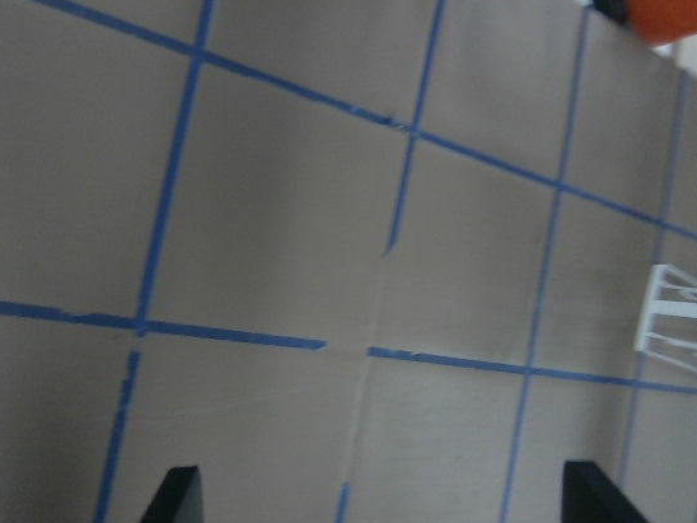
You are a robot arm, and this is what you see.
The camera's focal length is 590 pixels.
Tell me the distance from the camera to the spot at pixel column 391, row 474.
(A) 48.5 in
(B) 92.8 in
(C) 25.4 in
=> C
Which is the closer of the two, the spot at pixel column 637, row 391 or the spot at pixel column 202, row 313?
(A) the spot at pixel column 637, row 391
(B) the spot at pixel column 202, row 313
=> B
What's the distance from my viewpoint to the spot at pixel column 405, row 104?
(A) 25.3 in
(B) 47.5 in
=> A
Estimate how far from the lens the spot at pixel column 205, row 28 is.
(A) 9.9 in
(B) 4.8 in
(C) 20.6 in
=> C
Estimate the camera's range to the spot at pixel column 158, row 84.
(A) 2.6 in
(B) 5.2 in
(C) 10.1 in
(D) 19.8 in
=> D
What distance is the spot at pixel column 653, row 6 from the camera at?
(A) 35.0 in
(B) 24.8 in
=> A
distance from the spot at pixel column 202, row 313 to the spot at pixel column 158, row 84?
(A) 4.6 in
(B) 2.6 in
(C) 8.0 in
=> C
